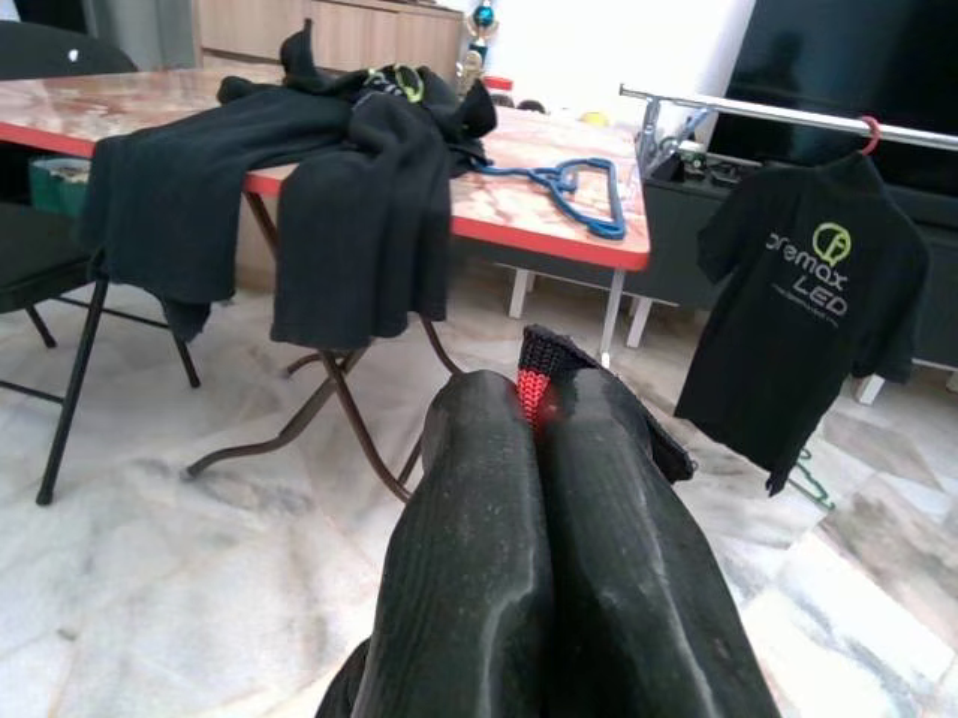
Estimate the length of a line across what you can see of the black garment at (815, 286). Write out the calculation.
Physical size ≈ 56.9 cm
Edge pixels: (675, 412), (901, 211)
Apparent size = √((901 - 675)² + (412 - 211)²) = 302 px
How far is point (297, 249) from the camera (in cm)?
59.1
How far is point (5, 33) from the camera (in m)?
1.043
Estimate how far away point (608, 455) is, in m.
0.069
